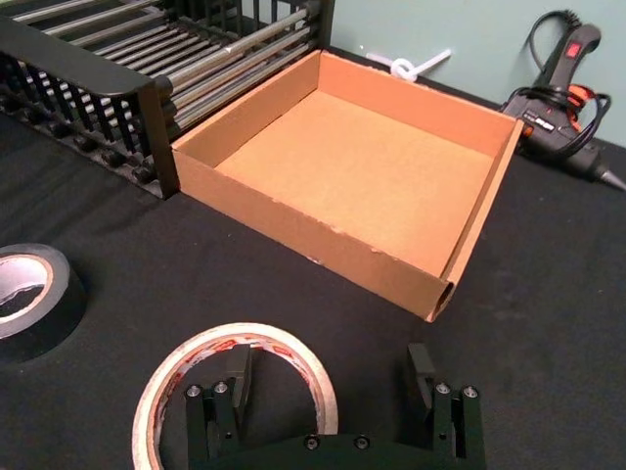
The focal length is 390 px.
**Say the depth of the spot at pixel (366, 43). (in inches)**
Somewhere near 17.9 in.

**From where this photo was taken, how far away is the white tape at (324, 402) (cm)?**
Roughly 18.3 cm from the viewpoint.

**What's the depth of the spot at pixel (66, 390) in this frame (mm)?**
Maybe 185 mm.

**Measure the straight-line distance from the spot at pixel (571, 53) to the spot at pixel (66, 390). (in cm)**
roughly 42.8 cm

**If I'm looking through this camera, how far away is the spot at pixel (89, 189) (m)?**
0.277 m, roughly.

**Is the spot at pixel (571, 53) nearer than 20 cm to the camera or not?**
no

